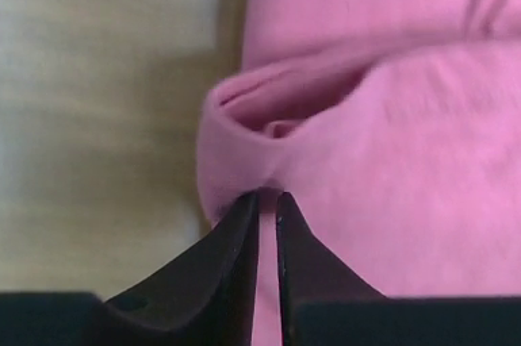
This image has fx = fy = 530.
the pink cloth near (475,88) forward offset from fingertips along the gripper's pointing direction:
4.8cm
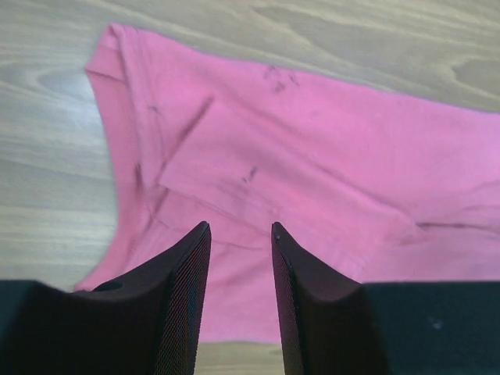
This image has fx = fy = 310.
the pink cloth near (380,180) forward offset from fingertips along the gripper's pointing direction:
10.3cm
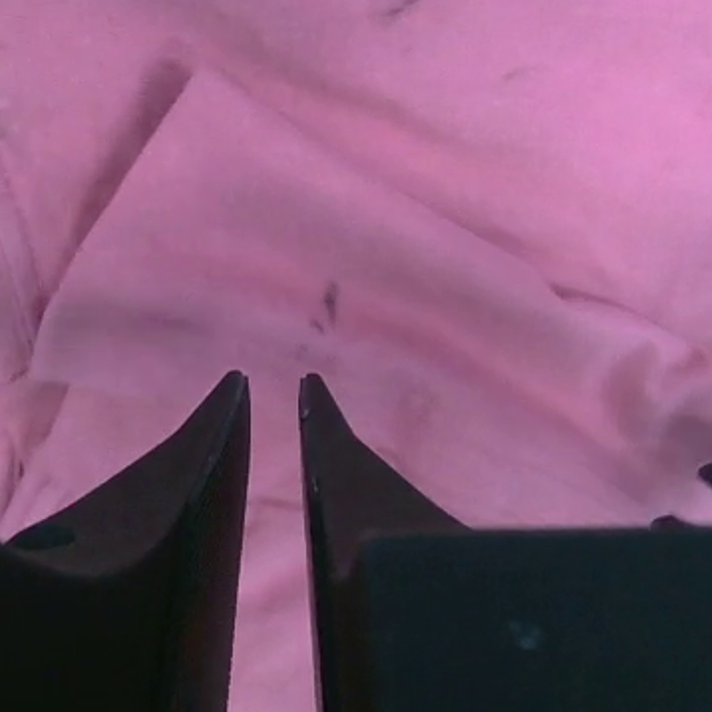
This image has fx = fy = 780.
the pink cloth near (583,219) forward offset from fingertips along the gripper's pointing direction:
7.3cm
